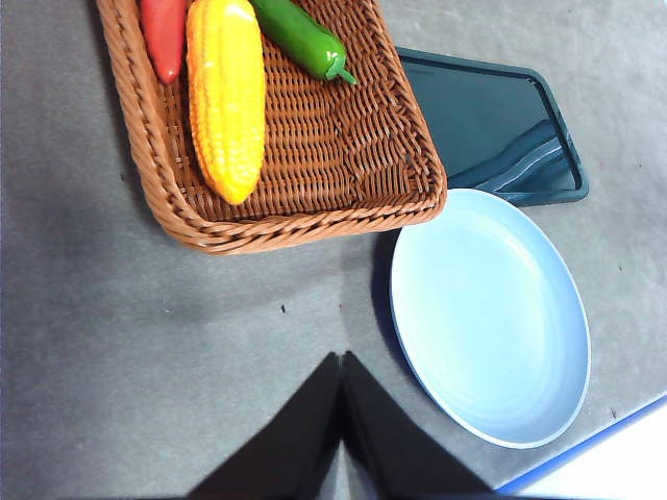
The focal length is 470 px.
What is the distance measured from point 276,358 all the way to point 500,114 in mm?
357

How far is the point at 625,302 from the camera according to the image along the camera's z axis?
1.615 ft

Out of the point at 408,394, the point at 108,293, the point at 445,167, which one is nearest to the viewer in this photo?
the point at 108,293

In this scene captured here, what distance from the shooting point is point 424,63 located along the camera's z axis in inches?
18.19

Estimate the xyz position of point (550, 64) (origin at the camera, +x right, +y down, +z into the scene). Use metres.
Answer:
(0.261, -0.233, 0.593)

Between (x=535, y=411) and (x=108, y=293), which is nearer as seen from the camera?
(x=108, y=293)

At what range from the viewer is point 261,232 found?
9.66 inches

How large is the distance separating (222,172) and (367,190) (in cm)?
11.6

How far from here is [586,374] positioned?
38.6 cm

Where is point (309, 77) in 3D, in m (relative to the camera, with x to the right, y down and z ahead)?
(-0.025, -0.135, 0.369)

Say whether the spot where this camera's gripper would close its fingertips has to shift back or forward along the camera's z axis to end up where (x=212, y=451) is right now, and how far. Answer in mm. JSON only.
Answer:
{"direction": "forward", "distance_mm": 135}

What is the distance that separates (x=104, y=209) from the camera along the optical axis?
10.83 inches

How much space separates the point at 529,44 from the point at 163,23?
1.523 ft

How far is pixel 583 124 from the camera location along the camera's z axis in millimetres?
578

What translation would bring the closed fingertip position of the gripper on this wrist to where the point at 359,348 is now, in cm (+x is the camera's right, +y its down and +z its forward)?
(1.1, 3.7, 20.0)

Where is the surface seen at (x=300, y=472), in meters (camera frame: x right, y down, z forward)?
(-0.006, 0.033, 0.071)

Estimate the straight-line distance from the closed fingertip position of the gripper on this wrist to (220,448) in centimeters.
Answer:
17.2

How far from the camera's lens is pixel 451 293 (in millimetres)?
378

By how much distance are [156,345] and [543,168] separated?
41.5 centimetres

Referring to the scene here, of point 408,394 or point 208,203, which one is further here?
point 408,394

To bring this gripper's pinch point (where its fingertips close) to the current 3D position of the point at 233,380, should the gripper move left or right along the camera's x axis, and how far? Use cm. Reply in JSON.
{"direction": "left", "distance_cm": 6.4}

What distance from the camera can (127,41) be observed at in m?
0.248

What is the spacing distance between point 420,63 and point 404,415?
0.432m

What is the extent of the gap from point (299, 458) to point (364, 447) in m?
0.013

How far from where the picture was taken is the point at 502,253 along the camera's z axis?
1.392ft

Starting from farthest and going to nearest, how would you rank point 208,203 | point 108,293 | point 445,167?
point 445,167 → point 208,203 → point 108,293

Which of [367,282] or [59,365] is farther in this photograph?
[367,282]
